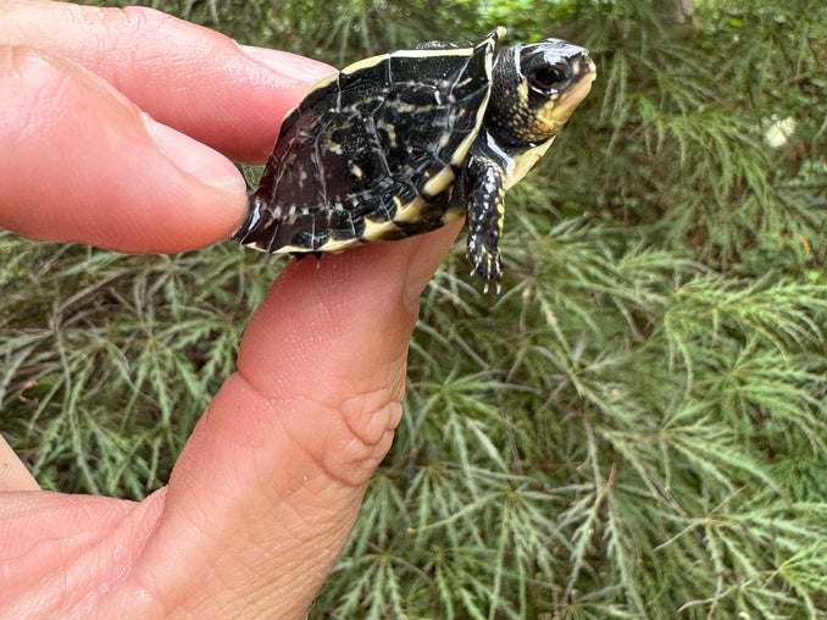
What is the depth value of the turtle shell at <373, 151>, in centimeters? 11.0
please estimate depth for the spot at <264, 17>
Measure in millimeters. 144
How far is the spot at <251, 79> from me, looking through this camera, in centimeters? 11.8
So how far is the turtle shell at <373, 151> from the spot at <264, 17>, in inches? 1.6
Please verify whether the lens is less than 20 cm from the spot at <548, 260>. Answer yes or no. yes
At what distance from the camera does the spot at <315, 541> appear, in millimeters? 96
